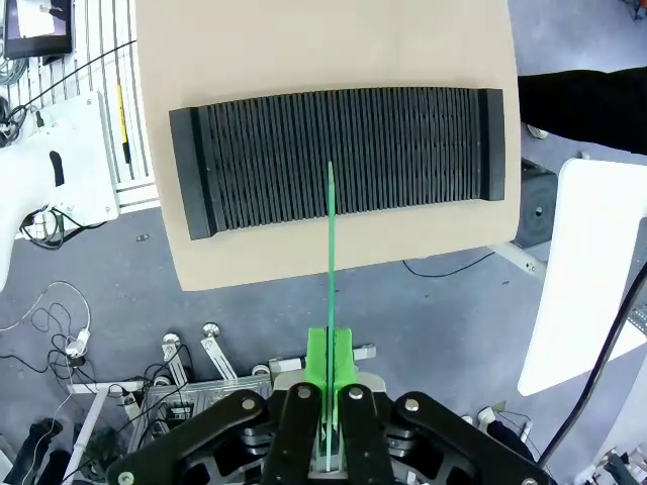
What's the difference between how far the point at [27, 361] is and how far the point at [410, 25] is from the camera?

about 101 centimetres

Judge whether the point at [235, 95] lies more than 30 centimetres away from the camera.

yep

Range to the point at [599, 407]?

about 248 centimetres

